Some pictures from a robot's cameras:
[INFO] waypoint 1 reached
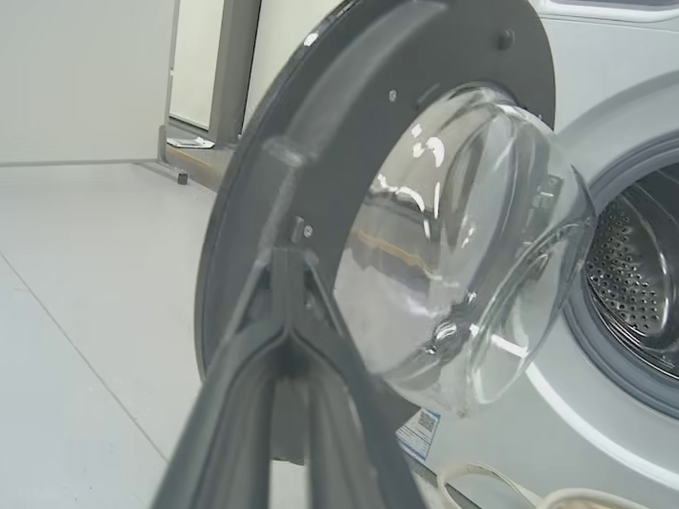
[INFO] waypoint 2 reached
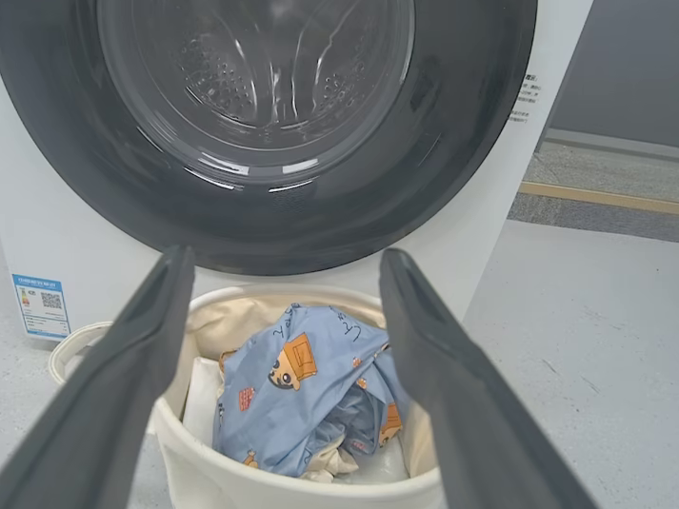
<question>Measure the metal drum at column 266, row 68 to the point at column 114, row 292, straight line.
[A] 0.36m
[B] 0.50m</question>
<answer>[A] 0.36m</answer>
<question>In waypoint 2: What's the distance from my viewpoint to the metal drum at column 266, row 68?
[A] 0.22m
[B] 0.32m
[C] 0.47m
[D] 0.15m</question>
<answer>[C] 0.47m</answer>
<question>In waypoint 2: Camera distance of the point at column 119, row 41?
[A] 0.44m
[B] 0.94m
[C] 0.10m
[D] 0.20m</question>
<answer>[A] 0.44m</answer>
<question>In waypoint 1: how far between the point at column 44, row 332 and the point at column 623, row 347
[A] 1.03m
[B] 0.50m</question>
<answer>[A] 1.03m</answer>
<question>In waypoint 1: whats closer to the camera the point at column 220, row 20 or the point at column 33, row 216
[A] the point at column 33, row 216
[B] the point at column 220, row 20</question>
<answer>[A] the point at column 33, row 216</answer>
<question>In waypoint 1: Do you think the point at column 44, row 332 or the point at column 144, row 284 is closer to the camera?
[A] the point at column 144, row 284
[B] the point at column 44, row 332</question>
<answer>[B] the point at column 44, row 332</answer>
